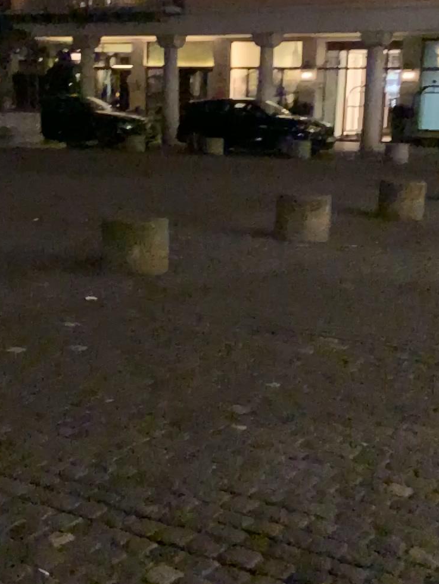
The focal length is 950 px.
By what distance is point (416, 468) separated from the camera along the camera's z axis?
331 centimetres

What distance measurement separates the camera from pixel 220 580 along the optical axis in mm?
2498

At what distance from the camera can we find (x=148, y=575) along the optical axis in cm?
251

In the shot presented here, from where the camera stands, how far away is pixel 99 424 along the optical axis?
3680 millimetres

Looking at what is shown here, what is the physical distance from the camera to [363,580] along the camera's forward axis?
2.52 meters

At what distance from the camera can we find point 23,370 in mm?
4385

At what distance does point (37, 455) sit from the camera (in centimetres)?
334

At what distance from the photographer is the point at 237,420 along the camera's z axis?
3.78 m
